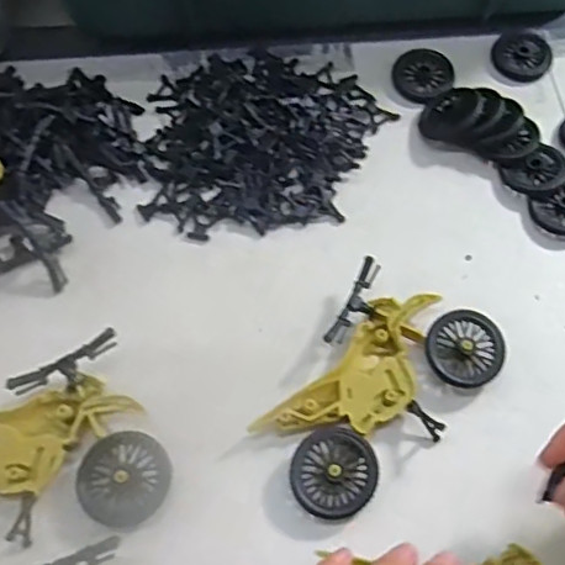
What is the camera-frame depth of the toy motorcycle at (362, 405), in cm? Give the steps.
Edges: (440, 296), (300, 503)
Physical size parallel to the image plane ≈ 11.7 cm
Apparent size = √((440 − 300)² + (503 − 296)²) = 250 px
Focal length ≈ 690 px
Distance from the camera = focal length × physical size ÷ apparent size = 690 × 11.7 ÷ 250 = 32.3 cm
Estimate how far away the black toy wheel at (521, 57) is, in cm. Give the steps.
Edges: (490, 56), (553, 56)
Physical size parallel to the image plane ≈ 3.9 cm
Apparent size = 553 − 490 = 63 px
Distance from the camera = focal length × physical size ÷ apparent size = 690 × 3.9 ÷ 63 = 42.7 cm
